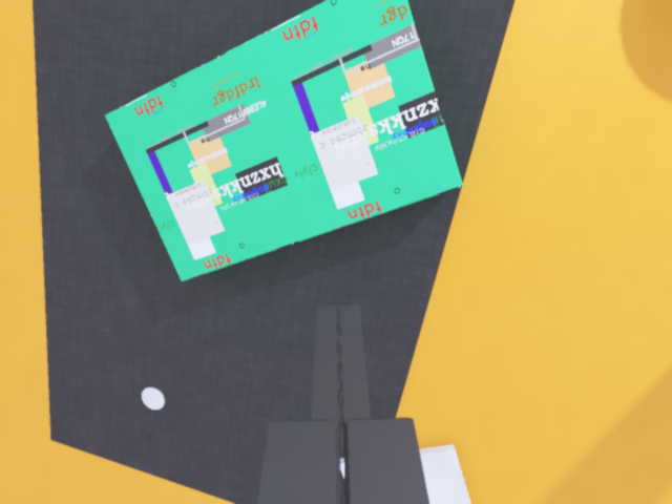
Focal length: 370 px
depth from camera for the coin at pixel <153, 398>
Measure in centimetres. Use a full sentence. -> In camera coordinates, the coin at pixel <153, 398> has a depth of 33.5 centimetres.
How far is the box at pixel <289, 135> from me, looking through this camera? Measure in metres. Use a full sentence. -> The range from the camera to the box at pixel <289, 135> is 0.227 metres.
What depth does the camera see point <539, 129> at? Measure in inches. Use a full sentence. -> The distance between the lens and point <539, 129> is 8.9 inches.
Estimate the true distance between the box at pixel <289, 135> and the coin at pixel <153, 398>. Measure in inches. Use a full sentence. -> The 3D distance between the box at pixel <289, 135> and the coin at pixel <153, 398> comes to 10.5 inches.
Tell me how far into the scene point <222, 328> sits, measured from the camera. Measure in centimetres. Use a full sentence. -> Looking through the camera, point <222, 328> is about 30.5 centimetres away.
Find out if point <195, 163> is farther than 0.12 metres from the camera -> yes
